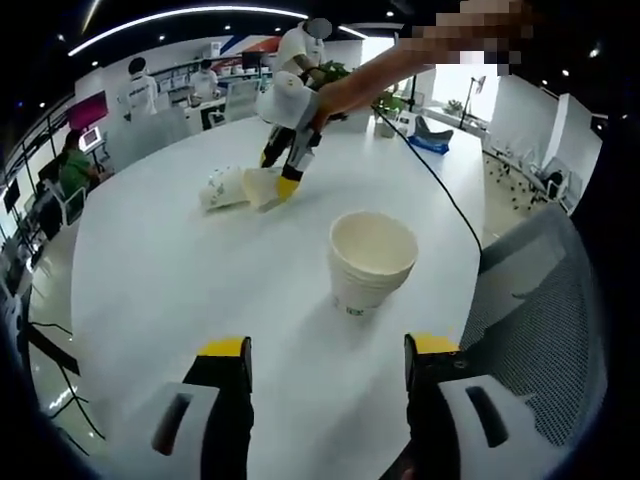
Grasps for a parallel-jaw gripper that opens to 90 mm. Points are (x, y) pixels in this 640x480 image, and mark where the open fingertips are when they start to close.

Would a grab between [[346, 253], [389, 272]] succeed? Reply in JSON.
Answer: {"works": false, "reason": "misses"}

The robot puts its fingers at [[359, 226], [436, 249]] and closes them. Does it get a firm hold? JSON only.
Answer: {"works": false, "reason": "slips"}

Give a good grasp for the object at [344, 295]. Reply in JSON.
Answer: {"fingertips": [[322, 246], [414, 275]]}

